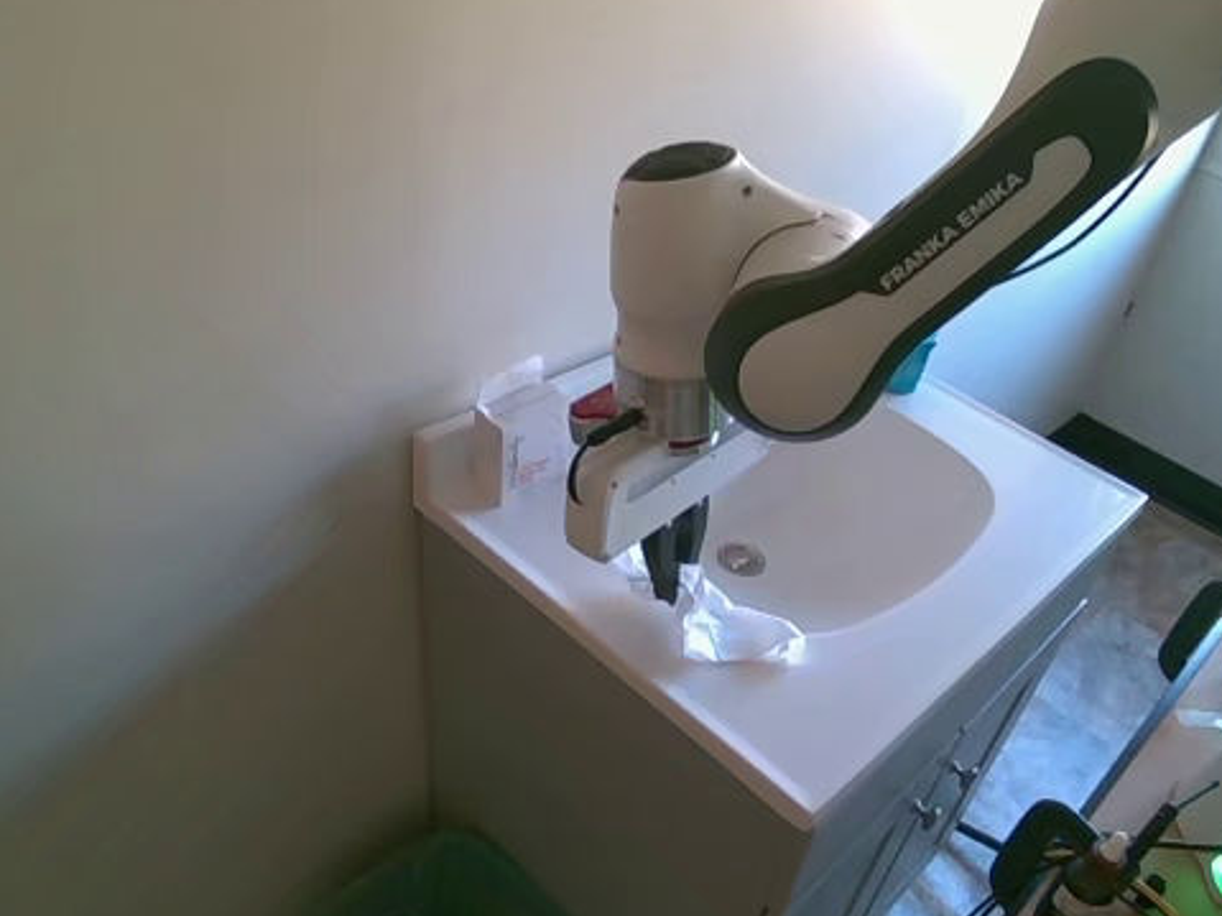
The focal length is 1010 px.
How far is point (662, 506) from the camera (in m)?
0.731
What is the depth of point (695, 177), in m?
0.586
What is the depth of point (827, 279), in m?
0.526
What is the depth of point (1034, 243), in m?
0.503
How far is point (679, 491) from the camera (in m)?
0.740
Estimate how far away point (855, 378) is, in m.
0.546
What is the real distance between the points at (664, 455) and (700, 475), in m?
0.054
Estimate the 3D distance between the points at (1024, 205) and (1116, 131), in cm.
4.9
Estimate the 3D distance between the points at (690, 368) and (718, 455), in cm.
11.4
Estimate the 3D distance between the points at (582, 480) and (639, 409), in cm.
6.2
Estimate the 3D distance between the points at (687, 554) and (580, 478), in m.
0.165
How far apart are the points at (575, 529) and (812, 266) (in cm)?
25.0
